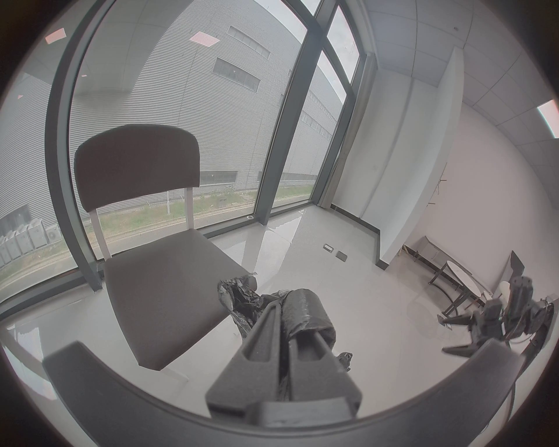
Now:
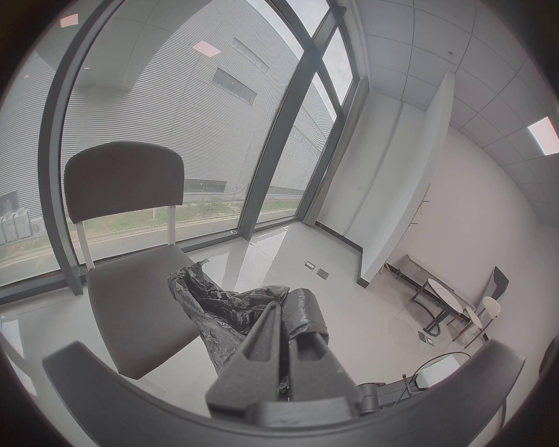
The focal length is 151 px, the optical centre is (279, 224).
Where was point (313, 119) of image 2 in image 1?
[321, 102]
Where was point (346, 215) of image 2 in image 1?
[361, 197]
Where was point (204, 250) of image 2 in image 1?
[222, 236]
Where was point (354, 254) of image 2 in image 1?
[372, 236]
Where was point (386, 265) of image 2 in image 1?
[404, 248]
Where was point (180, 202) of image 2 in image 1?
[196, 186]
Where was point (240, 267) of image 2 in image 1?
[259, 251]
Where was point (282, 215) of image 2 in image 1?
[297, 199]
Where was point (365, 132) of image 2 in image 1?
[377, 110]
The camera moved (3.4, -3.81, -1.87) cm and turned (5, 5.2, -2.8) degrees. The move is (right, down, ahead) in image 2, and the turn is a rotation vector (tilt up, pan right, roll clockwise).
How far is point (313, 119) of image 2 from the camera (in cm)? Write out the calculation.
Same point in image 1: (321, 102)
Lens distortion: too large to triangulate
Depth ≈ 167.6 cm
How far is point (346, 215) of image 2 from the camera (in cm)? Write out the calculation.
Same point in image 1: (361, 197)
Lens distortion: too large to triangulate
Depth ≈ 271.2 cm
